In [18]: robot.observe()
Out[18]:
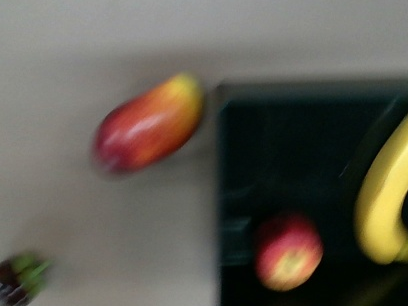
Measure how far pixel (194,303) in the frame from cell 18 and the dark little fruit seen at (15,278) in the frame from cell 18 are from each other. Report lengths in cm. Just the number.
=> 22.9
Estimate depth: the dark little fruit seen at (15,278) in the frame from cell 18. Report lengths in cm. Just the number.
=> 41.3
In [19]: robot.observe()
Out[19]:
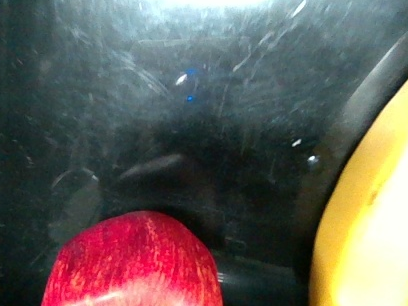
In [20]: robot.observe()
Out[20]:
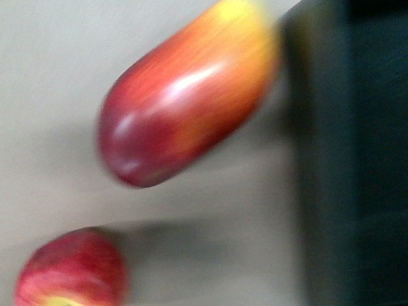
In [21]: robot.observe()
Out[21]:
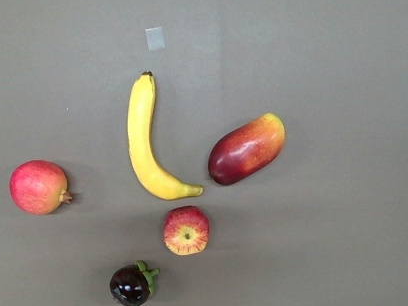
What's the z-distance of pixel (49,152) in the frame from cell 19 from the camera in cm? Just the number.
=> 17.0
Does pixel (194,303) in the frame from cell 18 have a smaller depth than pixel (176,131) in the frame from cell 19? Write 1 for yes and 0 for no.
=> 0
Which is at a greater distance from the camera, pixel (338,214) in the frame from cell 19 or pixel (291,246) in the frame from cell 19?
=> pixel (291,246) in the frame from cell 19
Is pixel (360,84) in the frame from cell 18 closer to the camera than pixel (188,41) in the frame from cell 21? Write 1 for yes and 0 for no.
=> 1
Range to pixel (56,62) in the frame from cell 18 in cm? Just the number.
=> 37.3
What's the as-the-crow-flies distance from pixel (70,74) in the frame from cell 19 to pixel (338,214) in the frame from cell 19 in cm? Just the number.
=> 12.2
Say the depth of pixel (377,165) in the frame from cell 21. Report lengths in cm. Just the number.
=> 59.0
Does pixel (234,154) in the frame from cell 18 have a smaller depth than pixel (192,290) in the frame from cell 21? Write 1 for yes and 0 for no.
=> 1
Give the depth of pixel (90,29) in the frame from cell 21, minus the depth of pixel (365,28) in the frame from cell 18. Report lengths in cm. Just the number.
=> 15.9
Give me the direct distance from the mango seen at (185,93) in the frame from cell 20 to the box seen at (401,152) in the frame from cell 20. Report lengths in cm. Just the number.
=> 16.2
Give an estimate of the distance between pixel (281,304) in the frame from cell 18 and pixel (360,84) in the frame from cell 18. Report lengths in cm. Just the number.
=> 24.2
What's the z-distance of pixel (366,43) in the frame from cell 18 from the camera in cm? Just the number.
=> 39.4
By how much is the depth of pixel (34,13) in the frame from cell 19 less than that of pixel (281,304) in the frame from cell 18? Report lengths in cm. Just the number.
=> 26.0
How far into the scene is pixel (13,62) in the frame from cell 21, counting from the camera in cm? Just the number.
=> 54.4
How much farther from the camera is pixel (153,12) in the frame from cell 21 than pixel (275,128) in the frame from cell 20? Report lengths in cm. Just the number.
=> 29.1
